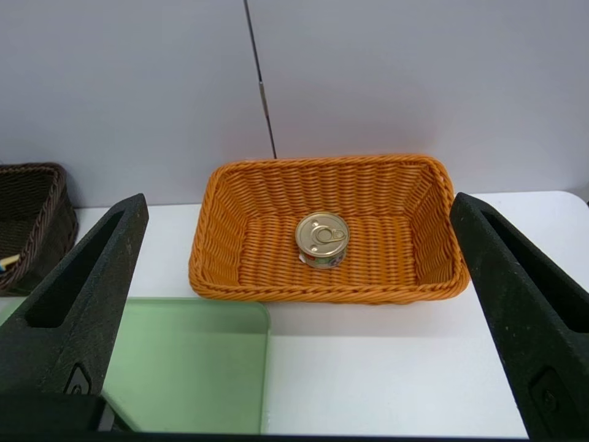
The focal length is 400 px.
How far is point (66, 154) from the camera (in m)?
0.558
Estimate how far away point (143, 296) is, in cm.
53.7
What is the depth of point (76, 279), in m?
0.089
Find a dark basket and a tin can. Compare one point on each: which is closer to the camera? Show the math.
Dark basket: pixel (10, 198), depth: about 61.5 cm
Tin can: pixel (321, 231), depth: about 49.8 cm
Comparison: 49.8 < 61.5
Closer: tin can
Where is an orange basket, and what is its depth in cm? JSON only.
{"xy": [389, 192], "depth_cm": 52.0}
